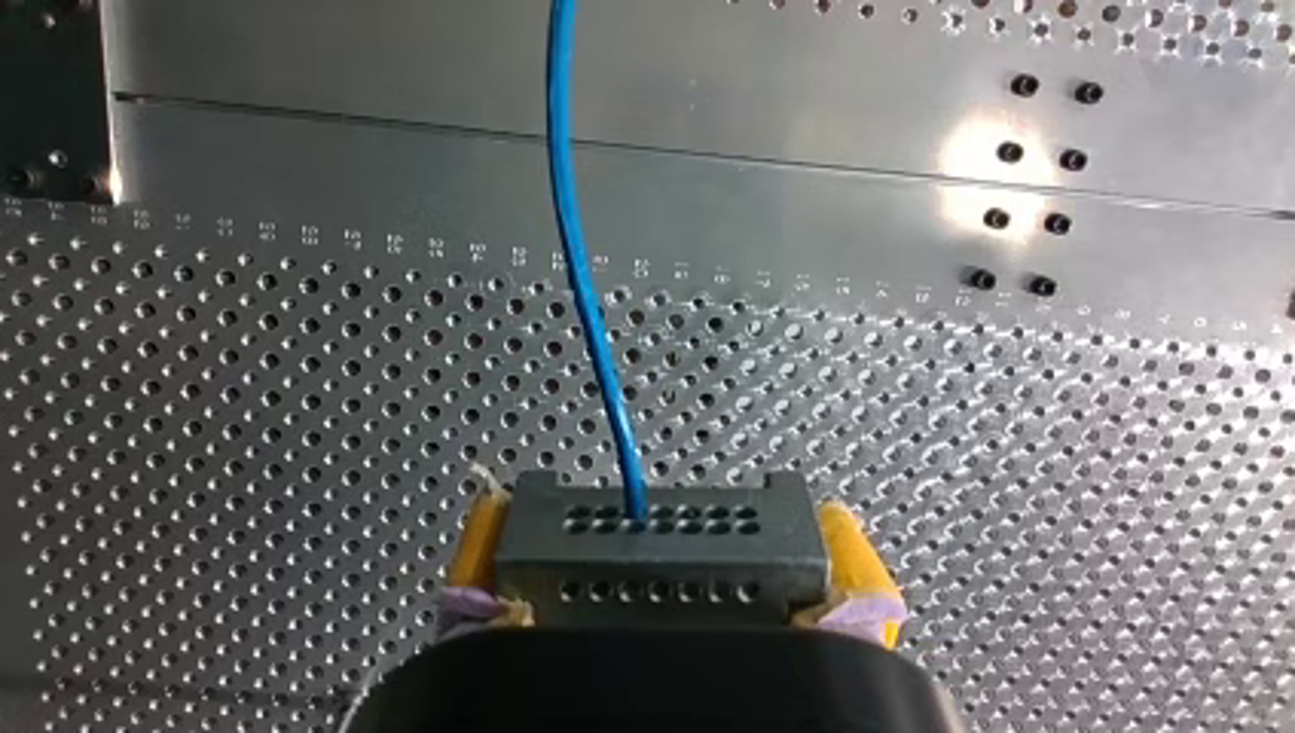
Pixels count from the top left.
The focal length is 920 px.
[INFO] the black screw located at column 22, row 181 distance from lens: 16 inches
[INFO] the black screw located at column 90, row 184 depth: 16 inches
